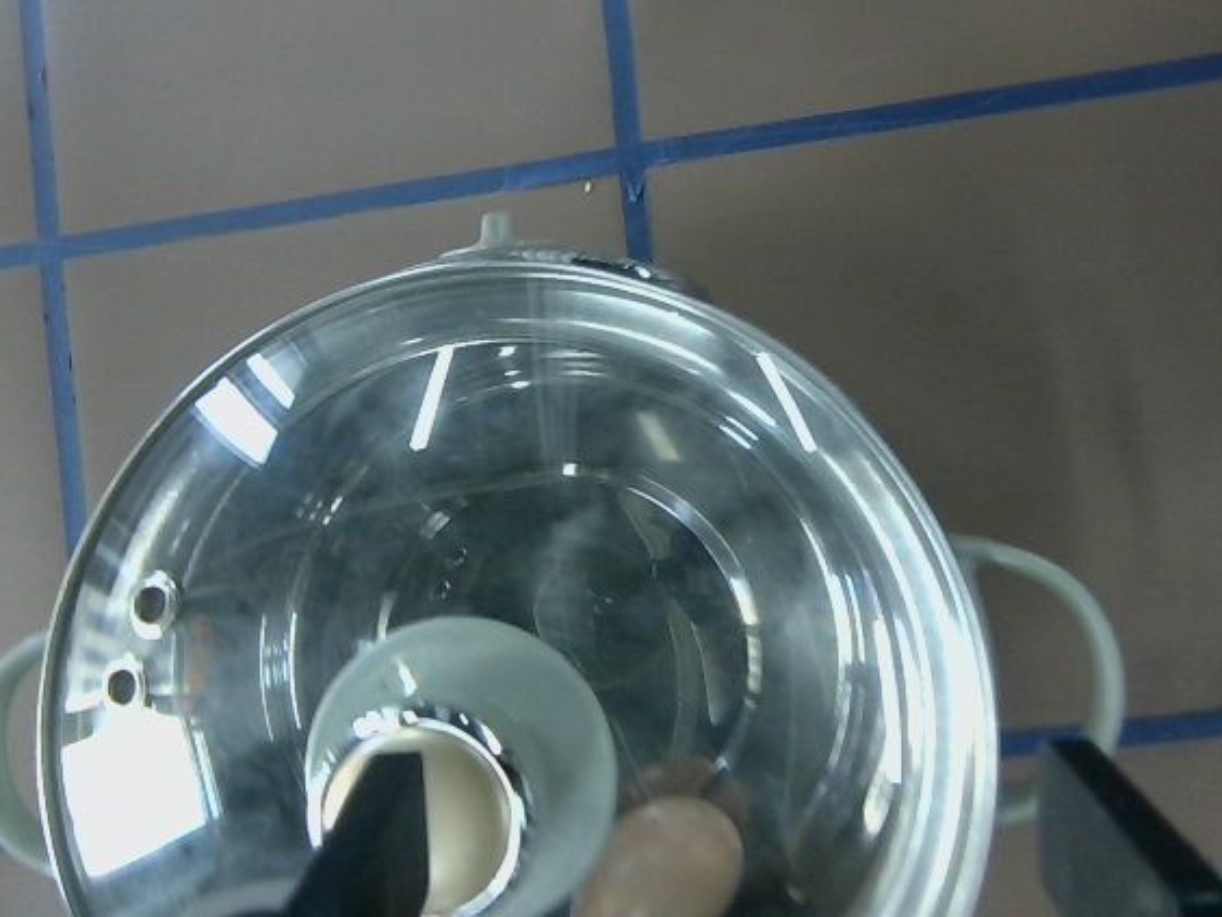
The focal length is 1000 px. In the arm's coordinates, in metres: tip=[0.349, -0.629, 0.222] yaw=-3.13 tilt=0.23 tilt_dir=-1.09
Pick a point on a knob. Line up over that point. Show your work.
Knob: pixel (460, 798)
Going straight down, the gripper lands at: (744, 636)
Error right in the picture ≈ -0.054 m
Error up in the picture ≈ -0.015 m
Picture right, in the arm's axes = (cos(yaw), sin(yaw)) = (cos(-3.13), sin(-3.13)) = (-1.000, -0.012)
Picture up, in the arm's axes = (-sin(yaw), cos(yaw)) = (0.012, -1.000)
Move = error right × picture right + error up × picture up = -0.054 × (-1.000, -0.012) + (-0.015) × (0.012, -1.000) = (0.054, 0.016) m
Goal = tip + move = (0.349, -0.629) + (0.054, 0.016) = (0.403, -0.613) m
Distance to move = √(0.054² + 0.016²) = 0.056 m
Already lined up (within 0.02 m)? 0.056 ≥ 0.02, so no
